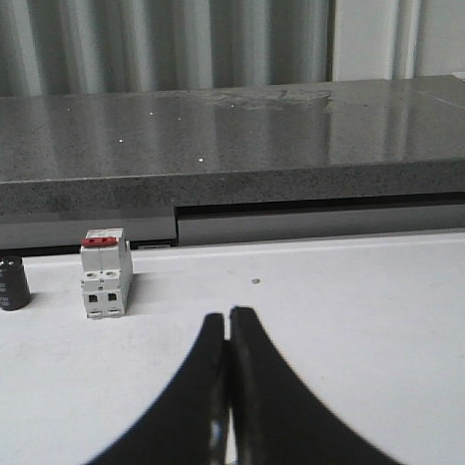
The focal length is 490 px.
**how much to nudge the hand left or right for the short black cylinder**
left 0.210m

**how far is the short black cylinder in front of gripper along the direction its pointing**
approximately 0.320m

